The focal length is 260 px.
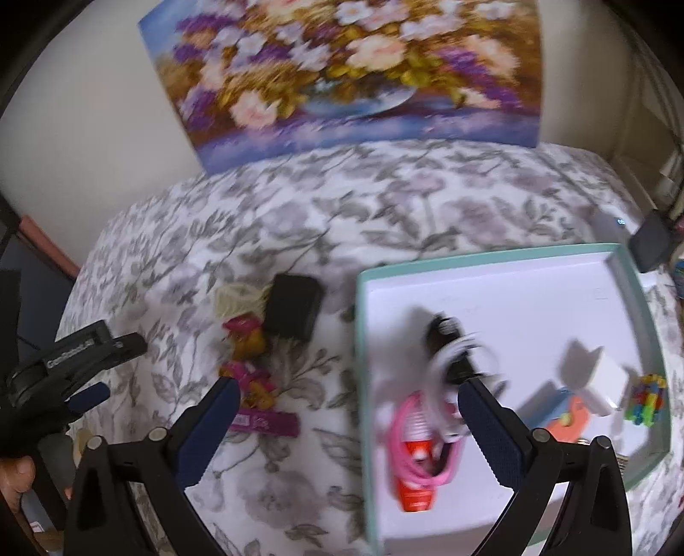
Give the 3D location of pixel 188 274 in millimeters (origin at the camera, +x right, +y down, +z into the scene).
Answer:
(-204, -34, 294)

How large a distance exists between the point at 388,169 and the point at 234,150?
27.6cm

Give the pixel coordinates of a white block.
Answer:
(607, 381)

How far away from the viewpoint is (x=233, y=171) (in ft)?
1.304

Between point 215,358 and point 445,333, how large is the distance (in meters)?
0.210

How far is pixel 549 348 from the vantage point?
0.167 m

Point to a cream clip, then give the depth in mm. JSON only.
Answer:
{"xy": [233, 302], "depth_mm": 204}

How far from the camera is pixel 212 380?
22.3 cm

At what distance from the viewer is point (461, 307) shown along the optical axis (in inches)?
7.95

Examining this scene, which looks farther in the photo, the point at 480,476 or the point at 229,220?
the point at 229,220

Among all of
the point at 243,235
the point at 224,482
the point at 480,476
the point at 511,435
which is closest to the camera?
the point at 511,435

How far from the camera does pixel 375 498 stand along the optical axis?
0.137m

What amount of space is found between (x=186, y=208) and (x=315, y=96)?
0.288 meters

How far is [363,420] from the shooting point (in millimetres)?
161

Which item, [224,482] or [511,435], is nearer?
[511,435]

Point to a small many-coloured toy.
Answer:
(646,398)

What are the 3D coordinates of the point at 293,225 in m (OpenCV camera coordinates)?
(-0.060, -0.086, 0.284)

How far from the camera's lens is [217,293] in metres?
0.206

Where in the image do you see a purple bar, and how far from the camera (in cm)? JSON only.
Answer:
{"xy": [265, 424], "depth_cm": 18.5}

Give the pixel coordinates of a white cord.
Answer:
(449,347)

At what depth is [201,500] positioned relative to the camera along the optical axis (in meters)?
0.167

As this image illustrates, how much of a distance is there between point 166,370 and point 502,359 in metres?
0.333

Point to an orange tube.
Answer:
(421,458)
